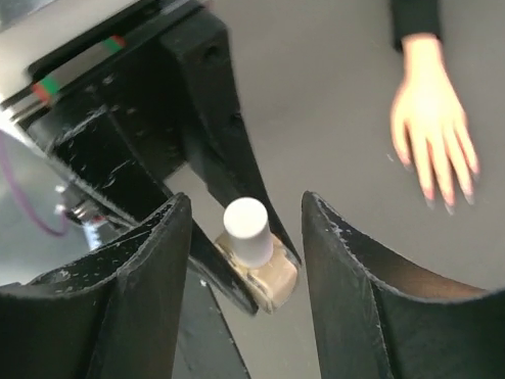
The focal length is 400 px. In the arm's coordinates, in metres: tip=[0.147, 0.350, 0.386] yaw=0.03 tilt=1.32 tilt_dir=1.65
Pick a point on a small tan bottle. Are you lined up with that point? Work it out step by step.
Small tan bottle: pixel (255, 253)
Going straight down, the gripper lands at: (246, 199)
Offset right in the picture: about 0.001 m
Offset up in the picture: about -0.018 m
Picture right, in the arm's axes = (cos(yaw), sin(yaw)) = (cos(0.03), sin(0.03)) = (1.000, 0.030)
Picture up, in the arm's axes = (-sin(yaw), cos(yaw)) = (-0.030, 1.000)
Move = offset right * picture right + offset up * picture up = 0.001 * (1.000, 0.030) + (-0.018) * (-0.030, 1.000) = (0.002, -0.018) m
New position = tip + move = (0.147, 0.350) + (0.002, -0.018) = (0.149, 0.332) m
Distance to move = sqrt(0.002^2 + (-0.018)^2) = 0.018 m
Lined up (within 0.02 m)? 0.018 < 0.02, so yes
